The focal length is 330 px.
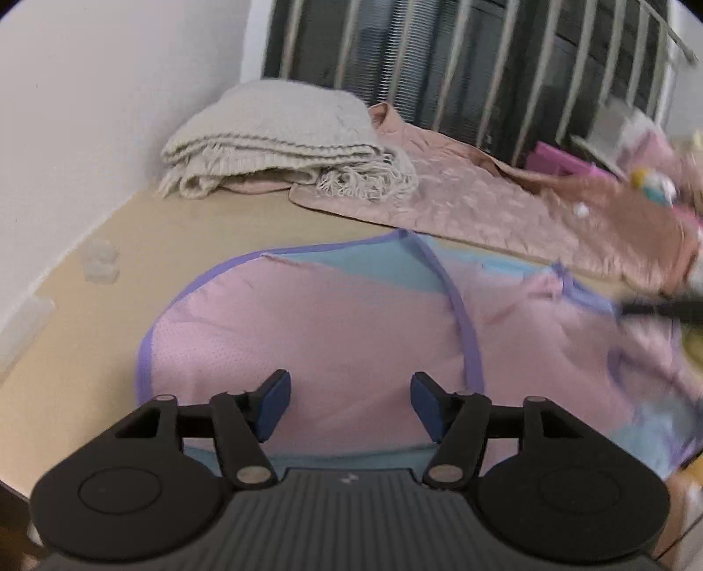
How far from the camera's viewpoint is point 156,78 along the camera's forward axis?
0.996 feet

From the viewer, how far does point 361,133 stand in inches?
15.12

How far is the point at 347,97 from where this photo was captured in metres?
0.46

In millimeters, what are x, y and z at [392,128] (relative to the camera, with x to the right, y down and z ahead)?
(98, -401, 698)

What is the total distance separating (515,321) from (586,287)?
0.17 m

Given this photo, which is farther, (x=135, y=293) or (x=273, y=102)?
(x=273, y=102)

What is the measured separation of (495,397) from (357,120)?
38.7 cm

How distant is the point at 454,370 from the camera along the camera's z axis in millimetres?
190

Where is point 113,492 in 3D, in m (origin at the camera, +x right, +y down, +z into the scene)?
(-0.045, 0.037, 0.041)

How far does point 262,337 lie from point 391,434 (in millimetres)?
93

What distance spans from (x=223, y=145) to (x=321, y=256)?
20.5 centimetres

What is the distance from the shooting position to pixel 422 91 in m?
0.72

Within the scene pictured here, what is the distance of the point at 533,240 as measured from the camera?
395mm

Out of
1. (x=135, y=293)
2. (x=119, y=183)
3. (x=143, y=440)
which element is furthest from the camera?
(x=119, y=183)

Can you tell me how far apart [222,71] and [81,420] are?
2.327 feet

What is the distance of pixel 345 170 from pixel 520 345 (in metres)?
0.28

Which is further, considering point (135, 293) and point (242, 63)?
point (242, 63)

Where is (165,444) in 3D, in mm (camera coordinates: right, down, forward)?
(-43, 34, 62)

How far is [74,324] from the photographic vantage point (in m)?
0.16

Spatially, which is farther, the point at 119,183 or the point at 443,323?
the point at 119,183

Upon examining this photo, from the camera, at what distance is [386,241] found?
1.026 feet

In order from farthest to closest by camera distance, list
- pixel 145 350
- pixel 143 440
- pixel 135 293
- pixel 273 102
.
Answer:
1. pixel 273 102
2. pixel 135 293
3. pixel 145 350
4. pixel 143 440

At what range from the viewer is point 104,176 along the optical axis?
0.26 m
